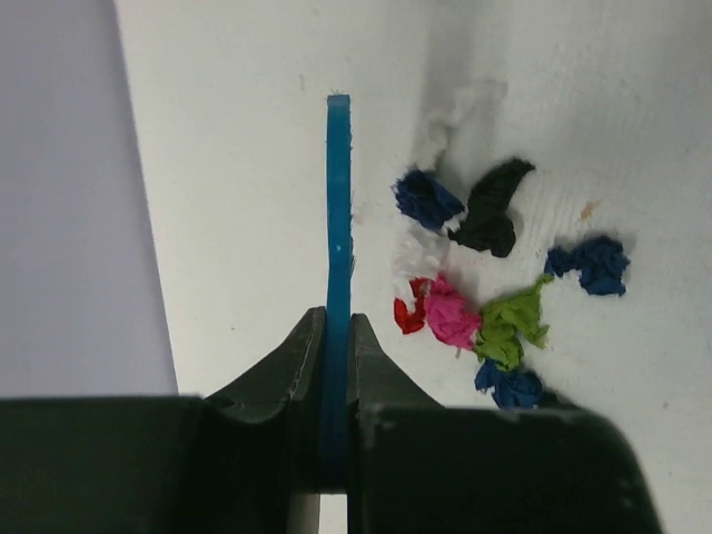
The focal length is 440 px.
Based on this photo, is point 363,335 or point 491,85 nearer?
point 363,335

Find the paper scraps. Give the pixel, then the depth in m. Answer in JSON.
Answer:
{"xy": [451, 314], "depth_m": 0.287}

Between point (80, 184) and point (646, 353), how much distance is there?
47.7 cm

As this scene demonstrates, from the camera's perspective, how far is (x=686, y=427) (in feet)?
0.875

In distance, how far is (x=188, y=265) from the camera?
0.467m

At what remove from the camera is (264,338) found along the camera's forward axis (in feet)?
1.468

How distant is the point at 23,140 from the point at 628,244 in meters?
0.452

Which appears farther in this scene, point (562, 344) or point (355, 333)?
point (562, 344)

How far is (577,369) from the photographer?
0.948ft

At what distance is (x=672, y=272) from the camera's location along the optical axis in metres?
0.240

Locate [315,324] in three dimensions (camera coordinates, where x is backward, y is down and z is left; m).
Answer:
(-0.122, 0.015, 0.011)

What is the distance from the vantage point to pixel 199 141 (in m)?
0.391

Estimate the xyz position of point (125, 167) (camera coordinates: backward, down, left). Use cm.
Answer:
(-44.1, -10.6, 23.2)

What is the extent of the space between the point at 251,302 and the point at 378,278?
0.502 ft

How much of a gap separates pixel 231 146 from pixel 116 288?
22.0 centimetres

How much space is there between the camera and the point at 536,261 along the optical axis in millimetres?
277

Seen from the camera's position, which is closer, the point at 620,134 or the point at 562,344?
the point at 620,134

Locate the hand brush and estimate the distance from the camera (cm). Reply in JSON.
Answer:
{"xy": [338, 210], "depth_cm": 14.1}

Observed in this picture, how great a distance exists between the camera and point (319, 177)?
339mm
